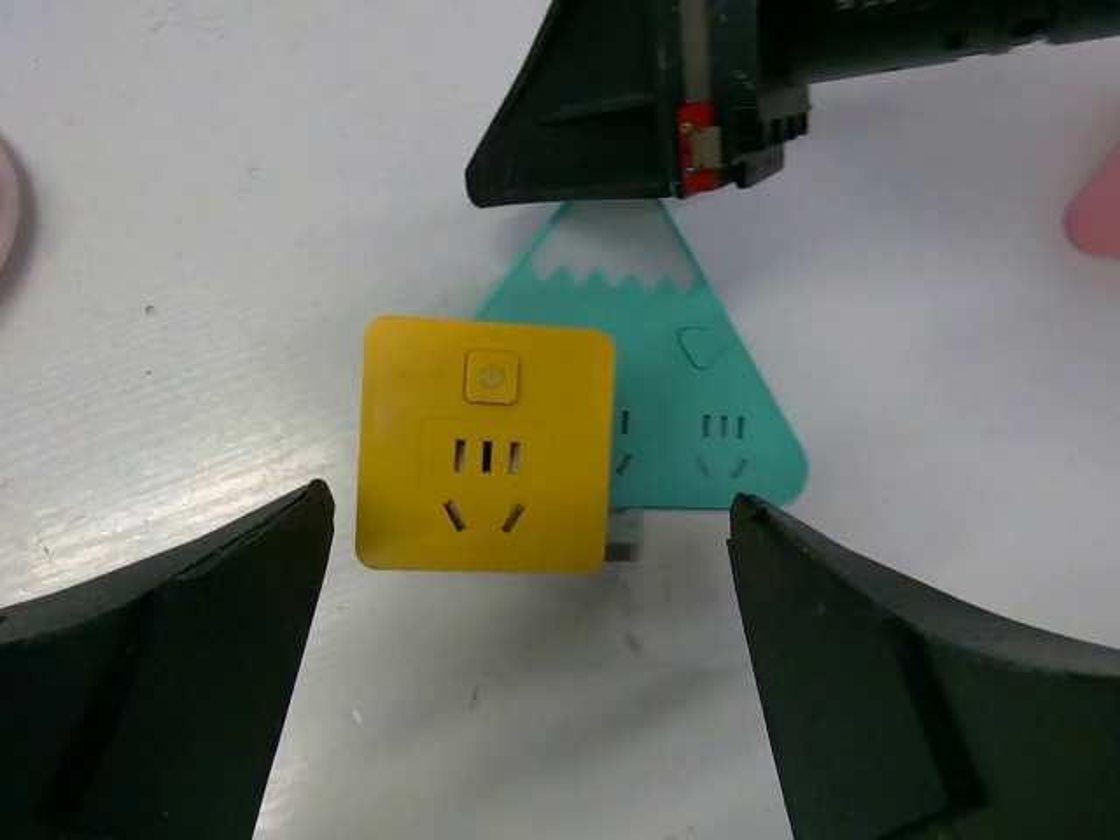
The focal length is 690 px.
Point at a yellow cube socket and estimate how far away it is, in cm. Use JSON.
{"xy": [483, 459], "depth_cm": 16.1}
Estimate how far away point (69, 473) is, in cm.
22.9
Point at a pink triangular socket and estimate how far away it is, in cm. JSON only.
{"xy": [1094, 210], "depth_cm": 30.5}
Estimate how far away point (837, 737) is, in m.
0.09
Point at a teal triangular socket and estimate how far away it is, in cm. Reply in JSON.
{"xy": [706, 436], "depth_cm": 25.0}
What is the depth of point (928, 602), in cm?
8.7
